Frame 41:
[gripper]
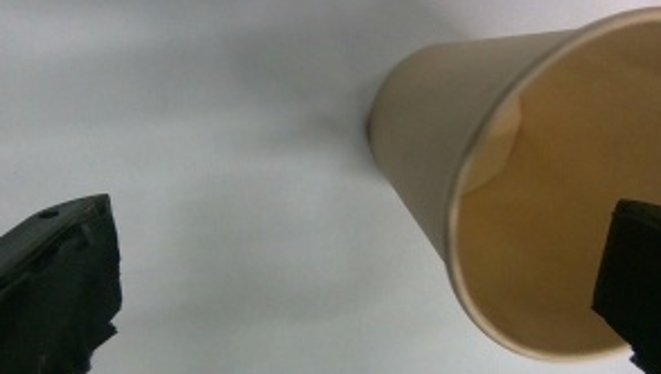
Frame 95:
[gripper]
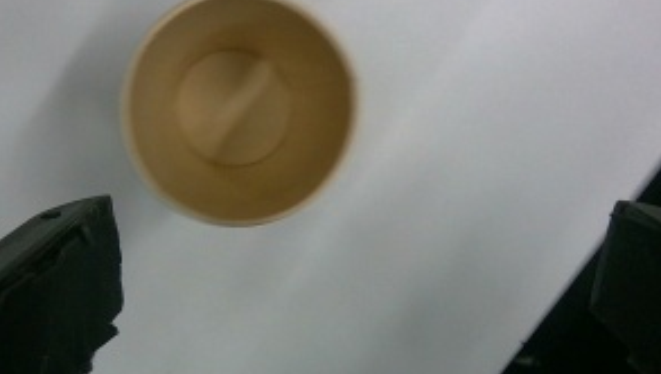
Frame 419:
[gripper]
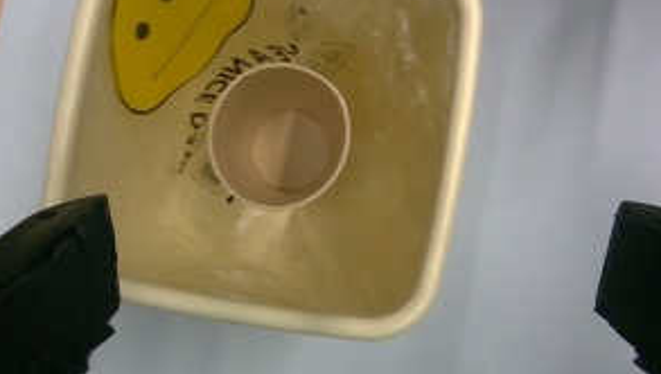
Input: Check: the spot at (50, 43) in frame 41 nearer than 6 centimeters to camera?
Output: nope
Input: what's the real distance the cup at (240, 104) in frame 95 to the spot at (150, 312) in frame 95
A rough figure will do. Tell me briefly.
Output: Roughly 11 centimeters in a straight line.
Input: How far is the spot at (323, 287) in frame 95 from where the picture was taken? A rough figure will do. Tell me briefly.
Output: Its depth is about 25 centimeters.
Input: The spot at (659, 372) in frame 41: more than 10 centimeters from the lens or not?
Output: nope
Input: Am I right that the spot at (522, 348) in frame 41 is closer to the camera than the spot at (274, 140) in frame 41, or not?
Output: yep
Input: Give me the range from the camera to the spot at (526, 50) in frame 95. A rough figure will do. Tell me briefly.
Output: Estimated at 26 centimeters.
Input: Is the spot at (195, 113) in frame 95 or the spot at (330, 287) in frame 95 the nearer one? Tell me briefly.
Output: The spot at (195, 113) in frame 95.
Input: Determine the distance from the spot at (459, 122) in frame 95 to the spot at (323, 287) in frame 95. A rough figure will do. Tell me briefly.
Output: approx 11 centimeters
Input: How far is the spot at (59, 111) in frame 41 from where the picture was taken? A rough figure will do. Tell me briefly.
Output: 14 centimeters, roughly.
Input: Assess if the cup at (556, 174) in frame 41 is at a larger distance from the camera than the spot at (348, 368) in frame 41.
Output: nope
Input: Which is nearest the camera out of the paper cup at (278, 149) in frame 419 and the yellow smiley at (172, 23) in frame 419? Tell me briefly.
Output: That would be the yellow smiley.
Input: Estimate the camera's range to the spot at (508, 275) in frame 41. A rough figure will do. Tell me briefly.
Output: 13 centimeters or so.
